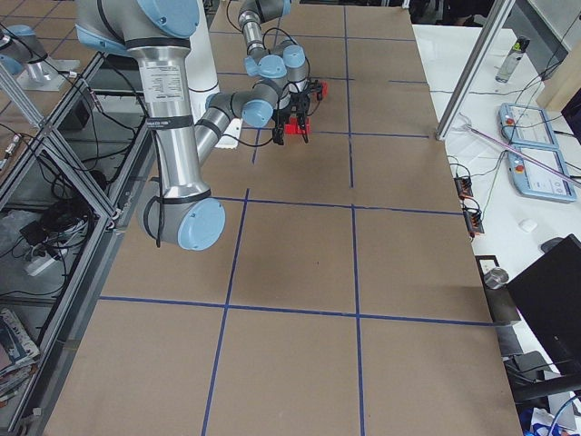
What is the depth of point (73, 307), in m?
1.824
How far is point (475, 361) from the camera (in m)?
0.934
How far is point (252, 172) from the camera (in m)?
1.340
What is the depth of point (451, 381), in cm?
90.7
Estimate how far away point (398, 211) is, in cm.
122.9
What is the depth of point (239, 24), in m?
1.458
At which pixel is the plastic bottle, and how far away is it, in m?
(517, 50), 1.744 m
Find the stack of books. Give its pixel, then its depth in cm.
(19, 356), 152.5 cm
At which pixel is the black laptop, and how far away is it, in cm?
(547, 296), 85.8 cm
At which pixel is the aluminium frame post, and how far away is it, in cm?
(490, 33), 106.4 cm
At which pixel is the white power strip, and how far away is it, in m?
(42, 262), 1.889 m
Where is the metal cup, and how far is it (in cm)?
(496, 277), 108.9 cm
